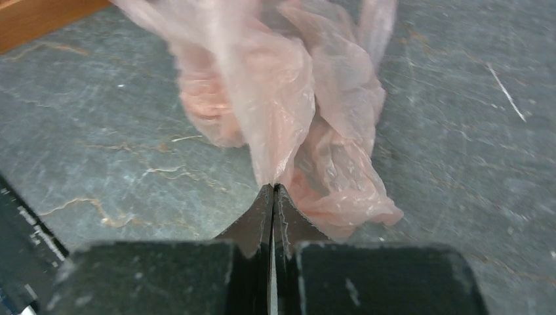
### Say whether the trash bag located at [275, 98] is located less than 0.068 meters from the camera that shot this. Reply YES or NO.
NO

### The spot at [170, 105]: how much farther than the spot at [393, 177] (m)? Just the number.
0.057

### Along the viewing direction, how far away is the spot at [443, 145] (m)? Just the number.
0.268

